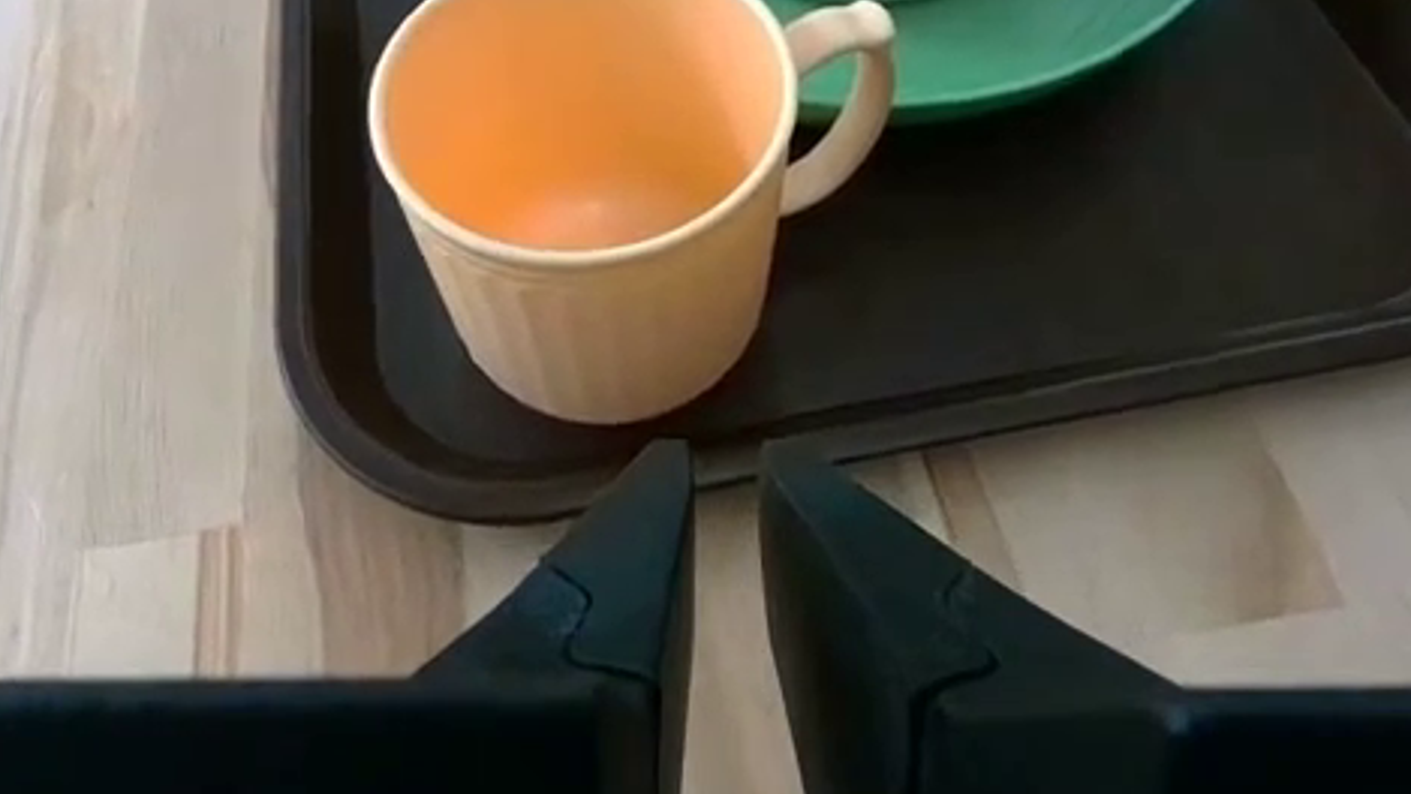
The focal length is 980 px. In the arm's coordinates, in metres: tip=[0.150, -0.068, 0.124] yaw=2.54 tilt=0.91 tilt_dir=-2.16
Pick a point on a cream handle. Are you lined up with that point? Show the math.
Cream handle: pixel (831, 31)
Spot straight below the gripper: (706, 715)
Gap right in the picture ~ 0.029 m
Gap up in the picture ~ 0.125 m
Picture right, in the arm's axes = (cos(yaw), sin(yaw)) = (cos(2.54), sin(2.54)) = (-0.824, 0.566)
Picture up, in the arm's axes = (-sin(yaw), cos(yaw)) = (-0.566, -0.824)
Move = gap right * picture right + gap up * picture up = 0.029 * (-0.824, 0.566) + 0.125 * (-0.566, -0.824) = (-0.095, -0.087) m
New position = tip + move = (0.150, -0.068) + (-0.095, -0.087) = (0.055, -0.155) m
Distance to move = sqrt((-0.095)**2 + (-0.087)**2) = 0.129 m
Lined up (within 0.02 m)? 0.129 >= 0.02, so no
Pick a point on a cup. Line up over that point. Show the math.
Cup: pixel (591, 70)
Spot straight below the gripper: (706, 715)
Gap right in the picture ~ -0.025 m
Gap up in the picture ~ 0.133 m
Picture right, in the arm's axes = (cos(yaw), sin(yaw)) = (cos(2.54), sin(2.54)) = (-0.824, 0.566)
Picture up, in the arm's axes = (-sin(yaw), cos(yaw)) = (-0.566, -0.824)
Move = gap right * picture right + gap up * picture up = -0.025 * (-0.824, 0.566) + 0.133 * (-0.566, -0.824) = (-0.055, -0.124) m
New position = tip + move = (0.150, -0.068) + (-0.055, -0.124) = (0.095, -0.192) m
Distance to move = sqrt((-0.055)**2 + (-0.124)**2) = 0.136 m
Lined up to begin with (within 0.02 m)? 0.136 >= 0.02, so no
